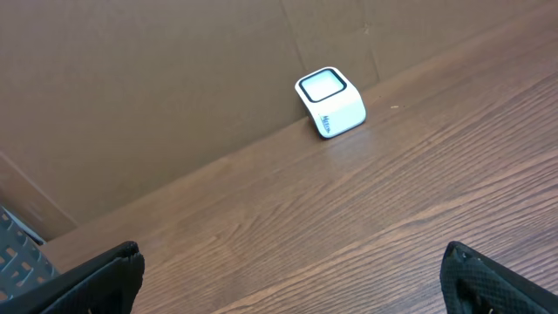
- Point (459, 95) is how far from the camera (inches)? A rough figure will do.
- 18in
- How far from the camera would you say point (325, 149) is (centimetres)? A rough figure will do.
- 48cm
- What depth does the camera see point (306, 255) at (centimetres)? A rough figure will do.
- 31cm
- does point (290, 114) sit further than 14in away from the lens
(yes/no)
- Yes
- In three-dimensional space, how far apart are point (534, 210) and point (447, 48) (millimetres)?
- 499mm
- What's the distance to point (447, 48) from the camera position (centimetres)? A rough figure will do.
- 63cm
